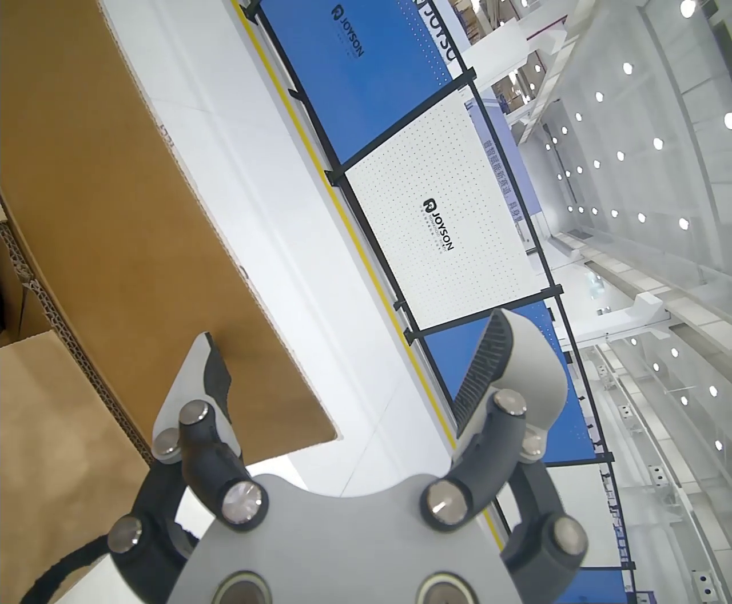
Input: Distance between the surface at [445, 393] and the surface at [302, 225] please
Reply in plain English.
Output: They're about 1.88 m apart.
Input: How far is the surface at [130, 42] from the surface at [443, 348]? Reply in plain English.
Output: Looks like 2.65 m.
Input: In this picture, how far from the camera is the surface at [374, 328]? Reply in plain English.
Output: About 1.96 m from the camera.
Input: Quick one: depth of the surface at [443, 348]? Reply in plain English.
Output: It's roughly 2.35 m from the lens.
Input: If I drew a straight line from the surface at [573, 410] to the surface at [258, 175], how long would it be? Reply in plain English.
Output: Close to 2.71 m.
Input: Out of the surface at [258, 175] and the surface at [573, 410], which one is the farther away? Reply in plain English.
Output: The surface at [573, 410].
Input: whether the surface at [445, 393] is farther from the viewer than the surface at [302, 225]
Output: Yes
